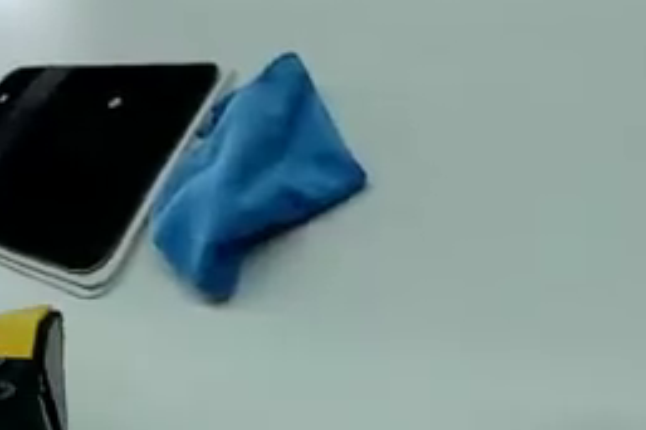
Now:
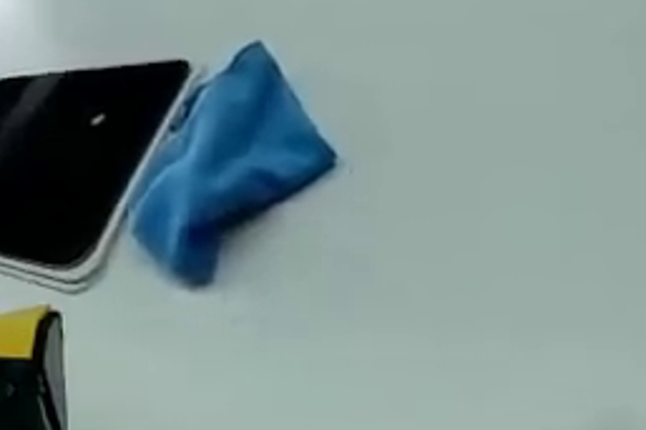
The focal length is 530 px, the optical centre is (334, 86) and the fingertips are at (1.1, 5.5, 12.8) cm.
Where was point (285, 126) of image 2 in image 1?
[315, 143]
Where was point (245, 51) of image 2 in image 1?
[277, 61]
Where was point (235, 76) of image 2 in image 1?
[266, 87]
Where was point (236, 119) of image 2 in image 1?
[267, 132]
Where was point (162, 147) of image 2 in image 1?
[187, 153]
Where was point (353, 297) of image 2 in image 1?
[375, 323]
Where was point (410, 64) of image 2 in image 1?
[444, 84]
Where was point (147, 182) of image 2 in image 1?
[171, 190]
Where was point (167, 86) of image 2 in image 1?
[194, 89]
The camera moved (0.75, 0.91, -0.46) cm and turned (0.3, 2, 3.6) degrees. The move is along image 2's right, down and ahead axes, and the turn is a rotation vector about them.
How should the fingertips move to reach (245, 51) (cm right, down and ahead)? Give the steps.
Same point in image 1: (277, 61)
Lens distortion: small
Without the rotation = (277, 61) rotated by (-0.3, -2, -3.6) degrees = (257, 68)
Shift in y = 68 - 51 = 17 px
Pixels from centre = 68 - 86 = -18 px
Depth = (focal length × move down - pixels from centre × move ahead) / shift = (530 × 0.91 - (-18) × (-0.46)) / 17 = (482.3 - 8.28) / 17 = 474.02 / 17 = 27.9 cm
Right of the camera = (x - centre x) × depth / focal length = (245 - 334) × 27.9 / 530 = -4.7 cm
Down from the camera = (y - centre y) × depth / focal length = (51 - 86) × 27.9 / 530 = -1.8 cm
Offset = (right, down, depth) - fingertips = (-4.7, -1.8, 27.9) - (1.1, 5.5, 12.8) = (-5.8, -7.3, 15.1) cm
Between the fingers? no
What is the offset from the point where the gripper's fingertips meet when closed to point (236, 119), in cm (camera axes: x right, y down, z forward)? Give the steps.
Same point in image 1: (267, 132)
Lens distortion: small
Without the rotation = (267, 132) rotated by (-0.3, -2, -3.6) degrees = (251, 140)
Shift in y = 140 - 119 = 21 px
Pixels from centre = 140 - 86 = 54 px
Depth = (focal length × move down - pixels from centre × move ahead) / shift = (530 × 0.91 - 54 × (-0.46)) / 21 = (482.3 - (-24.84)) / 21 = 507.14 / 21 = 24.1 cm
Right of the camera = (x - centre x) × depth / focal length = (236 - 334) × 24.1 / 530 = -4.5 cm
Down from the camera = (y - centre y) × depth / focal length = (119 - 86) × 24.1 / 530 = 1.5 cm
Offset = (right, down, depth) - fingertips = (-4.5, 1.5, 24.1) - (1.1, 5.5, 12.8) = (-5.6, -4.0, 11.3) cm
Between the fingers? no
